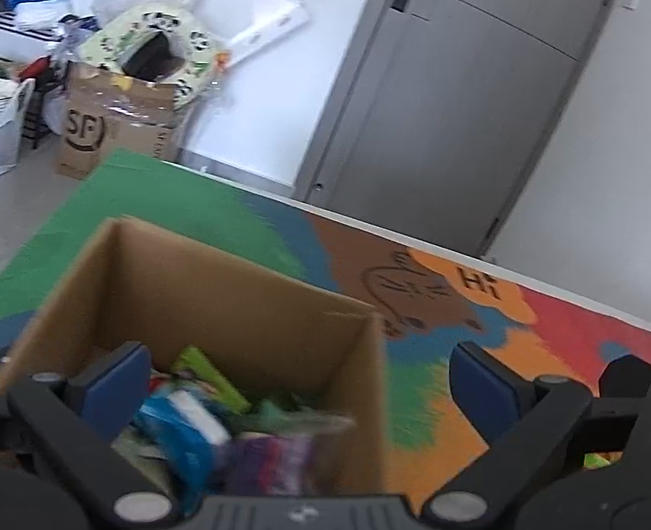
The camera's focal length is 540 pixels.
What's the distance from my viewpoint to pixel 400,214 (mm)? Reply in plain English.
Pixel 400,214 sits 2163mm from the camera.
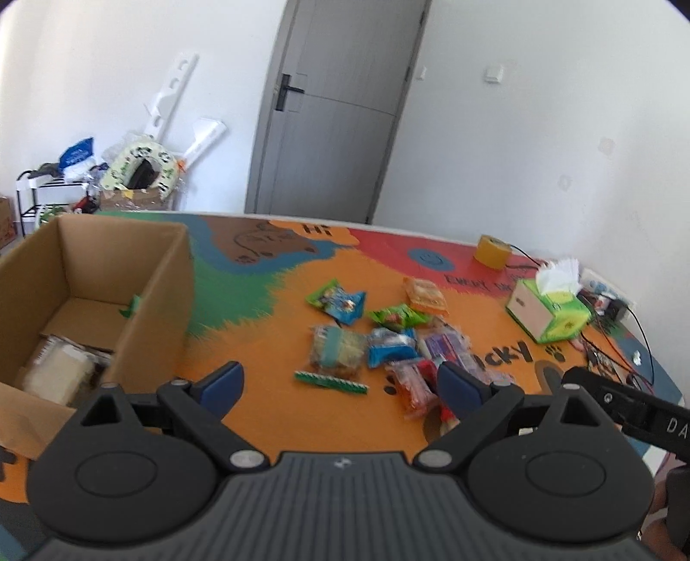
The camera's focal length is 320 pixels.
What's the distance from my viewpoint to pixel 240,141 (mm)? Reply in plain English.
Pixel 240,141 sits 1671mm from the camera.
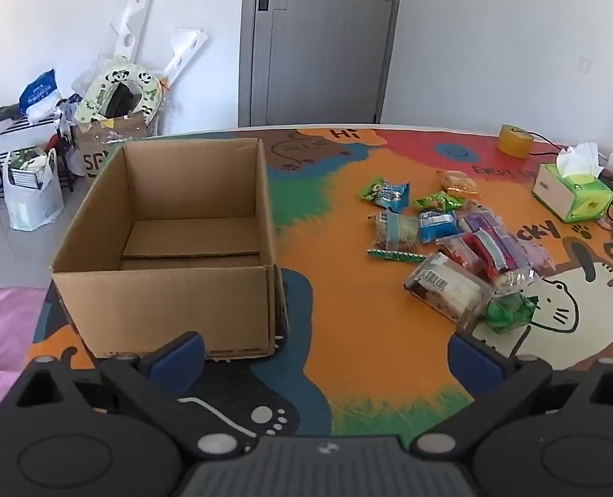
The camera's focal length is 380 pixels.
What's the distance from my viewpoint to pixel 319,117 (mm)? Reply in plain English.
Pixel 319,117 sits 2128mm from the camera.
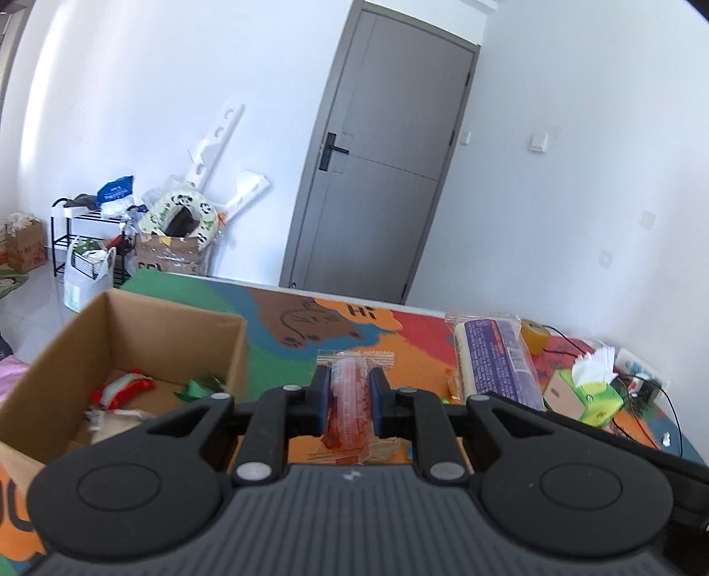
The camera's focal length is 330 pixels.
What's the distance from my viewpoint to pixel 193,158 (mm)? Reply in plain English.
Pixel 193,158 sits 1548mm from the camera.
